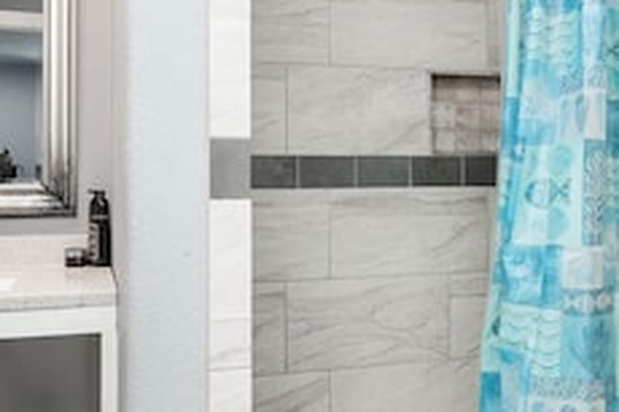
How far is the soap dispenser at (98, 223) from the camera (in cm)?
205.3
